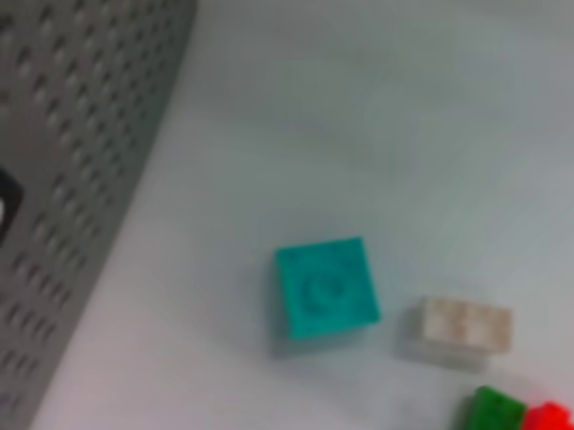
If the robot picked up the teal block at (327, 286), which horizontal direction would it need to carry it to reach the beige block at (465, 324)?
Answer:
right
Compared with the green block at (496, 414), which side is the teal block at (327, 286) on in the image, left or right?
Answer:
left
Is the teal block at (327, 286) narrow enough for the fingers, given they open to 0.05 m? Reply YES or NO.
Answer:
YES
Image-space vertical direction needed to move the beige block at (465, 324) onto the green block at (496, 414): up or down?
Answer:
down
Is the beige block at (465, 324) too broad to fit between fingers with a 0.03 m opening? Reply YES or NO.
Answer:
NO
